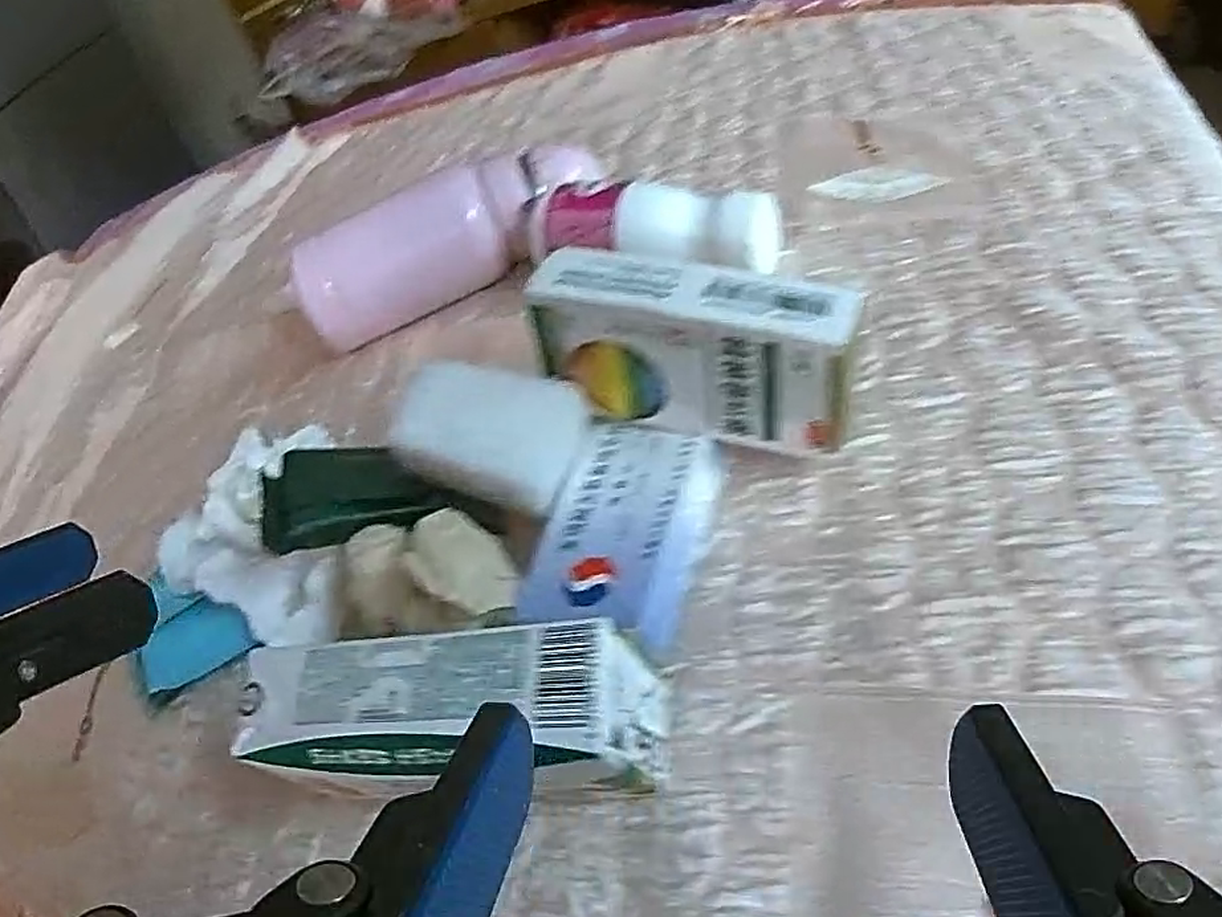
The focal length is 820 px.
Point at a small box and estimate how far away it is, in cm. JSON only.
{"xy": [688, 347], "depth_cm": 23.2}
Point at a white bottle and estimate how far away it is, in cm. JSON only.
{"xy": [666, 221], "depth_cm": 31.5}
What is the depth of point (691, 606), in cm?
24.0
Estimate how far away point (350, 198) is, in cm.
54.1
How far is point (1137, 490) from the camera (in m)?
0.225
